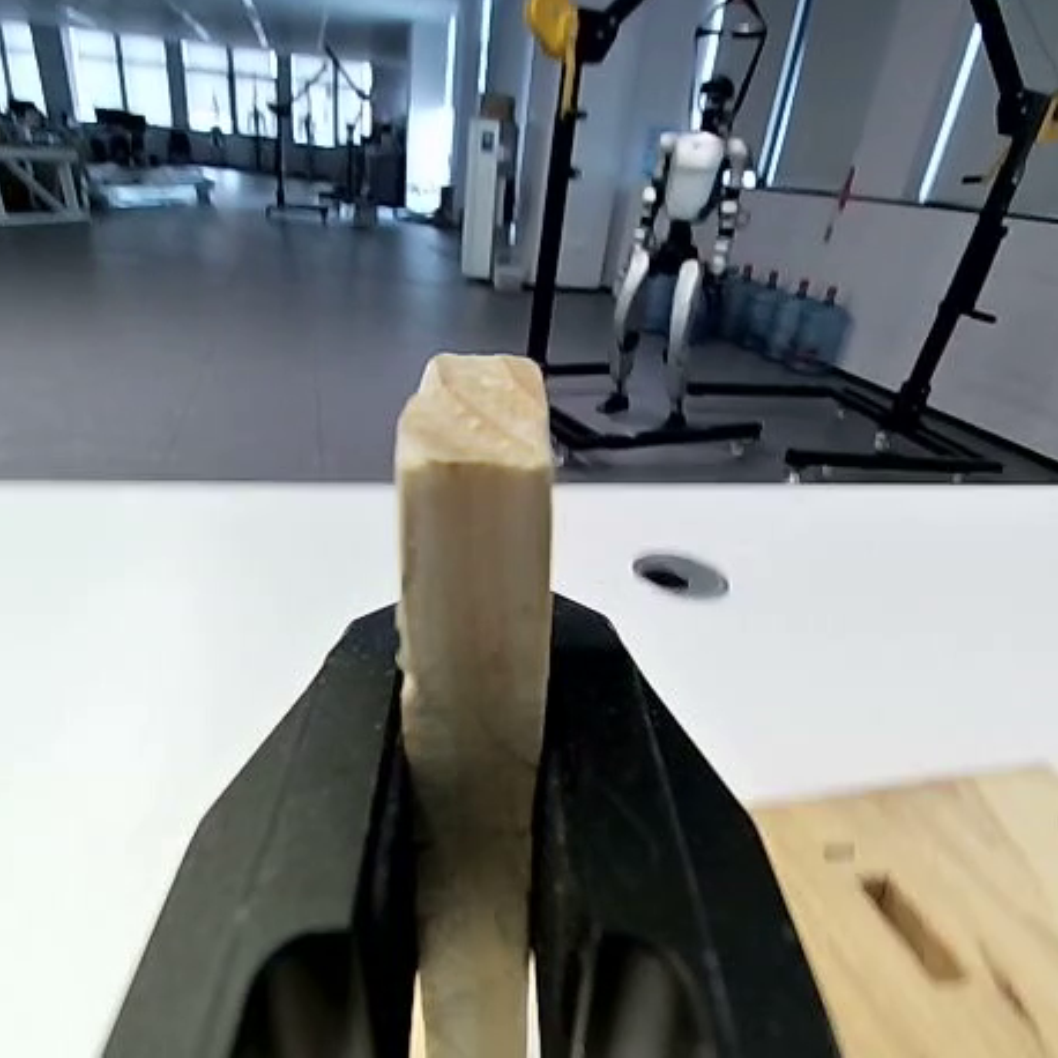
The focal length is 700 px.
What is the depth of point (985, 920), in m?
0.214
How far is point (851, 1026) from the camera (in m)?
0.186
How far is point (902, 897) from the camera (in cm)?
22.0
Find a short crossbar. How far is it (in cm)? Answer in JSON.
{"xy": [474, 470], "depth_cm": 5.7}
